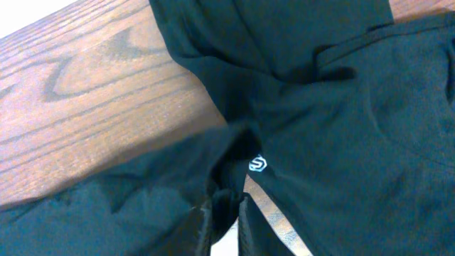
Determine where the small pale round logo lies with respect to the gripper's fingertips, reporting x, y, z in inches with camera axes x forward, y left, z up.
(4.5, -1.2, 0.1)
